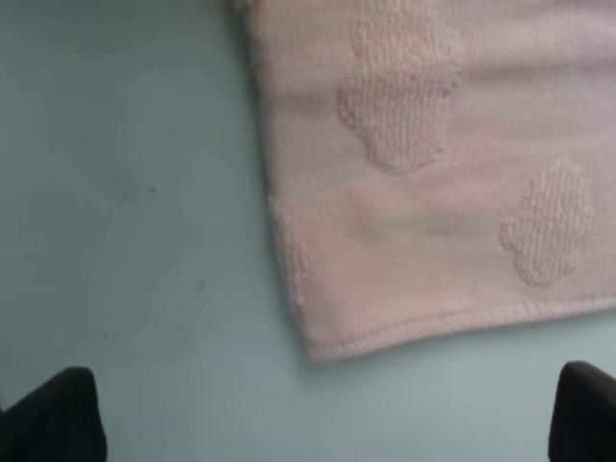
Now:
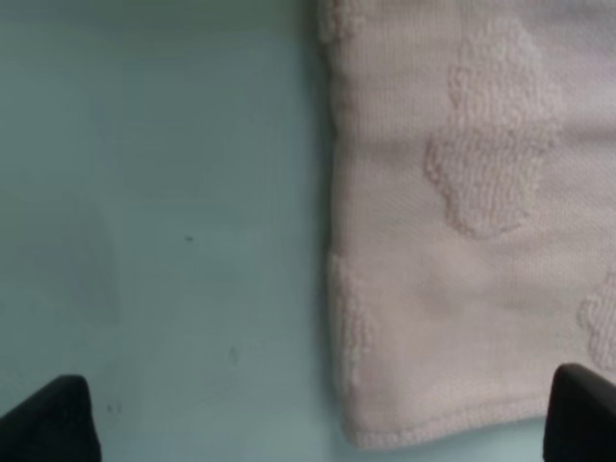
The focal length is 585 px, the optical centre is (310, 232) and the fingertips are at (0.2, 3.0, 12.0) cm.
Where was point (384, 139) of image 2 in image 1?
[296, 91]
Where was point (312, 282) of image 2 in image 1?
[258, 221]
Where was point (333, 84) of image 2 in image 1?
[250, 48]
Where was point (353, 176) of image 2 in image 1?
[275, 127]
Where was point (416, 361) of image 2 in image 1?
[352, 283]
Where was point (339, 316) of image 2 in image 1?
[279, 248]
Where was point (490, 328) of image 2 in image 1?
[419, 252]
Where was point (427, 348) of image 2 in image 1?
[362, 272]
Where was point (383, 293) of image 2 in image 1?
[316, 226]
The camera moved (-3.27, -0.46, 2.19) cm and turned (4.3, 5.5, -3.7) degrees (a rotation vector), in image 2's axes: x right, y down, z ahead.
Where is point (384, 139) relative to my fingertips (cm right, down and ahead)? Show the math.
Match in image 1: (296, 91)
Lens distortion: small
Without the rotation = (296, 91) rotated by (-4.3, -5.5, 3.7) degrees = (248, 134)
Parallax in x = 248 - 384 = -136 px
Pixels from centre = 248 - 310 = -62 px
Depth = (focal length * move right - pixels from centre * move ahead) / parallax = (585 * (-3.27) - (-62) * 2.19) / (-136) = (-1912.95 - (-135.78)) / (-136) = -1777.17 / (-136) = 13.1 cm
Right of the camera = (x - centre x) * depth / focal length = (384 - 310) * 13.1 / 585 = 1.7 cm
Down from the camera = (y - centre y) * depth / focal length = (139 - 232) * 13.1 / 585 = -2.1 cm
From the fingertips = (right, down, depth) - fingertips = (1.7, -2.1, 13.1) - (0.2, 3.0, 12.0) = (1.5, -5.1, 1.1) cm
Between the fingers? no
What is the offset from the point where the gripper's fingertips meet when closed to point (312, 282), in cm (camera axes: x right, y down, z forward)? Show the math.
Match in image 1: (258, 221)
Lens distortion: small
Without the rotation = (258, 221) rotated by (-4.3, -5.5, 3.7) degrees = (200, 260)
Parallax in x = 200 - 312 = -112 px
Pixels from centre = 200 - 310 = -110 px
Depth = (focal length * move right - pixels from centre * move ahead) / parallax = (585 * (-3.27) - (-110) * 2.19) / (-112) = (-1912.95 - (-240.9)) / (-112) = -1672.05 / (-112) = 14.9 cm
Right of the camera = (x - centre x) * depth / focal length = (312 - 310) * 14.9 / 585 = 0.1 cm
Down from the camera = (y - centre y) * depth / focal length = (282 - 232) * 14.9 / 585 = 1.3 cm
From the fingertips = (right, down, depth) - fingertips = (0.1, 1.3, 14.9) - (0.2, 3.0, 12.0) = (-0.1, -1.7, 2.9) cm
Between the fingers? no
